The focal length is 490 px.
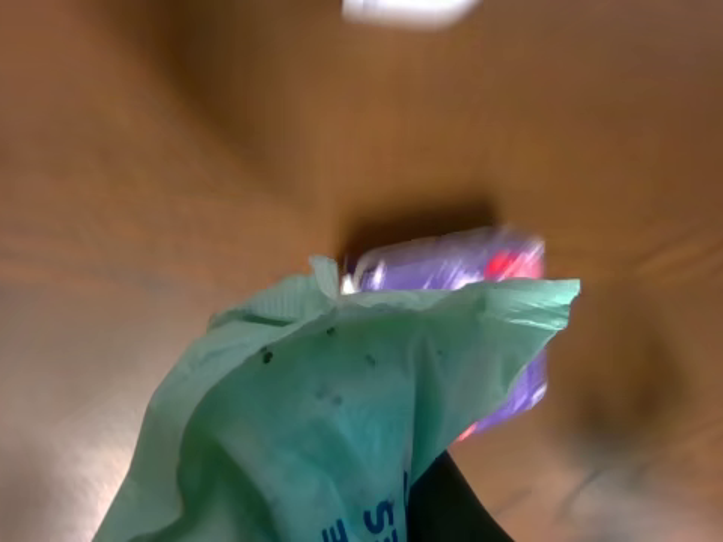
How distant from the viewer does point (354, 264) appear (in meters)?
0.333

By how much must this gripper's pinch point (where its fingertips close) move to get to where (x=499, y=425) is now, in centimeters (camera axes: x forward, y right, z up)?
(31.3, 11.8, -9.4)

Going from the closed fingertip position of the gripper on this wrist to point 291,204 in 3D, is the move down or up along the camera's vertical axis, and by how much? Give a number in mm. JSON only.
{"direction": "up", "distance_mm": 76}

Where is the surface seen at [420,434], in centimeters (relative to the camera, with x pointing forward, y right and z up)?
(7.7, 0.9, -2.6)

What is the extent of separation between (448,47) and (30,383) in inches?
13.29

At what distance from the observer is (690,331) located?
50.2 cm

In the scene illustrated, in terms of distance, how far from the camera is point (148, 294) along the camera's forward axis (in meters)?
0.280

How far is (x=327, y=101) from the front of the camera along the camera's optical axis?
12.31 inches

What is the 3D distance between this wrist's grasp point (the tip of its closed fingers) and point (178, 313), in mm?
220

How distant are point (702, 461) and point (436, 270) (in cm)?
45.5

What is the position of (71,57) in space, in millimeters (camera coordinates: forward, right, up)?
(250, -153, 112)

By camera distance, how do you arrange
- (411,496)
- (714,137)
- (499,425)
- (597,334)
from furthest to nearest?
1. (714,137)
2. (597,334)
3. (499,425)
4. (411,496)

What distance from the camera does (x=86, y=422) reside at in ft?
0.899

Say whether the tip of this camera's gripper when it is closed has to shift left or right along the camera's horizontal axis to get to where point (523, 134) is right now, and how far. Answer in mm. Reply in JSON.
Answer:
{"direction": "right", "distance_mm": 129}

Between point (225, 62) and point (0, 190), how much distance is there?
5.49 inches

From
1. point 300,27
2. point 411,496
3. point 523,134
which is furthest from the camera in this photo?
point 523,134

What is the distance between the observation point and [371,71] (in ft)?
1.059

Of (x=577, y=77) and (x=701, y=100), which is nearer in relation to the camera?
(x=577, y=77)

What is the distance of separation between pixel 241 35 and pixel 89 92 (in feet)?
0.301

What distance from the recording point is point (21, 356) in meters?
0.256

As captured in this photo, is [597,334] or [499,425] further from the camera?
[597,334]

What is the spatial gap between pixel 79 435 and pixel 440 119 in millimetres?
307

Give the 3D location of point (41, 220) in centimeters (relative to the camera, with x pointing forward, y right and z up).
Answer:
(25.3, -17.1, 2.7)

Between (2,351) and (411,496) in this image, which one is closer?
(411,496)

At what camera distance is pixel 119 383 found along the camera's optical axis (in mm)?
279

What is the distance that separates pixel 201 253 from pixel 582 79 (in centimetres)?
33.1

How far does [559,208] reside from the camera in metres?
0.407
